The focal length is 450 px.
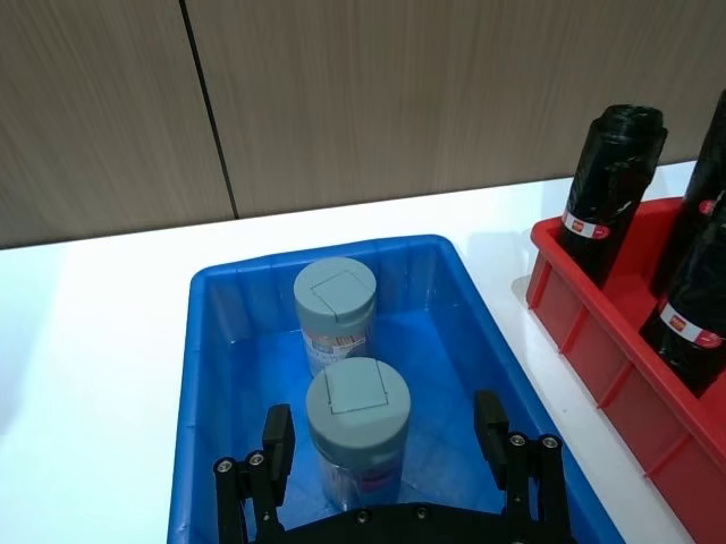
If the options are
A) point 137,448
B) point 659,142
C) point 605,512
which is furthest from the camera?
point 137,448

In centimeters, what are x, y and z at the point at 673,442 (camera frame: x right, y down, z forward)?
(16.3, 9.3, 23.4)

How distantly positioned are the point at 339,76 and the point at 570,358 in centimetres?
29.4

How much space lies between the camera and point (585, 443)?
0.905ft

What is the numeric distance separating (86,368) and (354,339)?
0.206 m

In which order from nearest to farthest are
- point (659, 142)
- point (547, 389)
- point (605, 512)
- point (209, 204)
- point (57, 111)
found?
point (605, 512), point (659, 142), point (547, 389), point (57, 111), point (209, 204)

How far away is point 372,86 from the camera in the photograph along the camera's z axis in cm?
39.9

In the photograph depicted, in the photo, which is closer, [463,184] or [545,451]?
[545,451]

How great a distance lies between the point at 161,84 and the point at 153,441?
0.272m

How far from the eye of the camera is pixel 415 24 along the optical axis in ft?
1.223

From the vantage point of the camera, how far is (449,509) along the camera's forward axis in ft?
0.430

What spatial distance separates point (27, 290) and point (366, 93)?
0.341 meters

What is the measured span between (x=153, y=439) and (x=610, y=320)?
0.288 meters

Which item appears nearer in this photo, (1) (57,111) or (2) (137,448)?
(2) (137,448)

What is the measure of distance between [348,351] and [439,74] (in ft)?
0.906

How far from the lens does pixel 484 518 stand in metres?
0.128

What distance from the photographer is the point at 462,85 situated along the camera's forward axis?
417 millimetres

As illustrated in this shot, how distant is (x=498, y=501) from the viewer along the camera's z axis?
0.825ft

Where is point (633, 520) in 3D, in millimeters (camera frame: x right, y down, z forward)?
(148, 140, 244)

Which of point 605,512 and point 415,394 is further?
point 415,394

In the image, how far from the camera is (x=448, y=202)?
47.9cm

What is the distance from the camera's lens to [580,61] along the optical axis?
1.401 feet

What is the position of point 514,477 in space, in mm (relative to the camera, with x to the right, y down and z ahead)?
(49, 69, 145)
